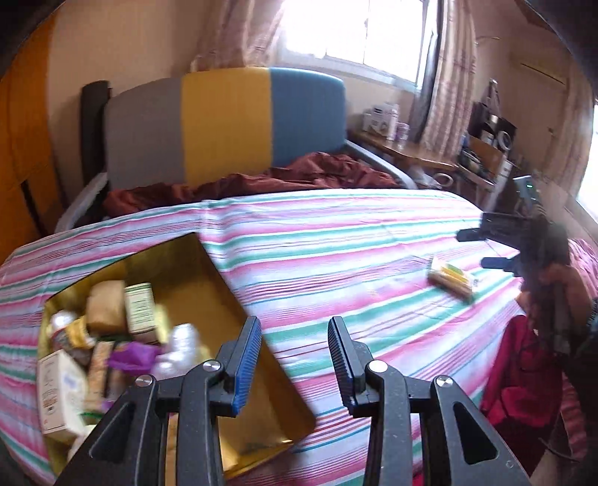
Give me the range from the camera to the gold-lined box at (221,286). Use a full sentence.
The gold-lined box at (221,286) is at a depth of 0.25 meters.
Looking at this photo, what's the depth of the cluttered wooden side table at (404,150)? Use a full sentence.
Measured from the camera, the cluttered wooden side table at (404,150) is 1.01 meters away.
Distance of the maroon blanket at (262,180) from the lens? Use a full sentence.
In camera coordinates, the maroon blanket at (262,180) has a depth of 0.52 meters.
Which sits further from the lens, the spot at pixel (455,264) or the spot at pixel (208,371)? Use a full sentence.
Of the spot at pixel (208,371) and the spot at pixel (455,264), the camera is farther from the spot at pixel (455,264).
